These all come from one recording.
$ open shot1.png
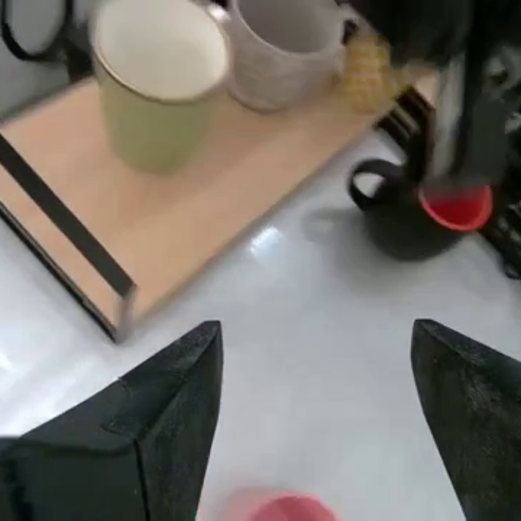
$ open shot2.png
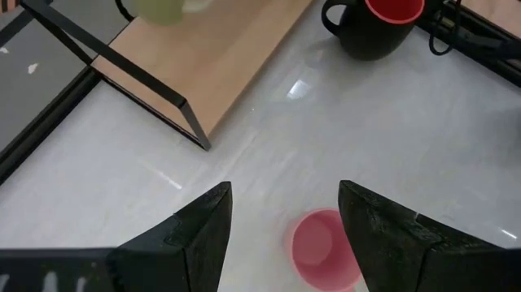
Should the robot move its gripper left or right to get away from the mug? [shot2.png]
left
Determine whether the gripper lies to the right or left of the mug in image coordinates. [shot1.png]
right
